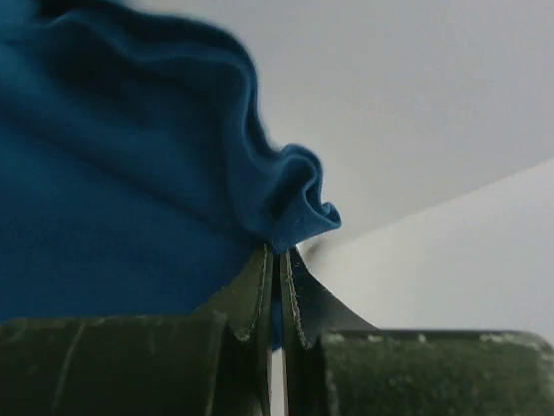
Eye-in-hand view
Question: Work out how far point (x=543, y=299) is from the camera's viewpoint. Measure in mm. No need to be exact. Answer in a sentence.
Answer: Point (x=543, y=299) is at a depth of 375 mm.

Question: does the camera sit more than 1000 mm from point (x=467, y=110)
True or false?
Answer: false

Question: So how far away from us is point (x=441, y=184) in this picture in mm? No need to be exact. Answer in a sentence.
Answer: Point (x=441, y=184) is at a depth of 558 mm.

